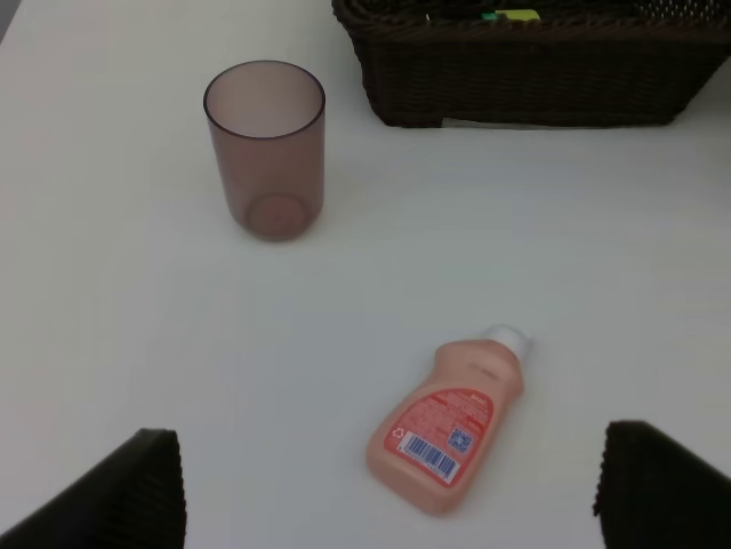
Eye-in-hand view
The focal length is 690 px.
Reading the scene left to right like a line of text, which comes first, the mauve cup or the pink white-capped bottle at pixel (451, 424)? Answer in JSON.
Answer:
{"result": "the mauve cup"}
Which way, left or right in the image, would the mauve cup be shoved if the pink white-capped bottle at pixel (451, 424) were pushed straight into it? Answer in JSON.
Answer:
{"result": "left"}
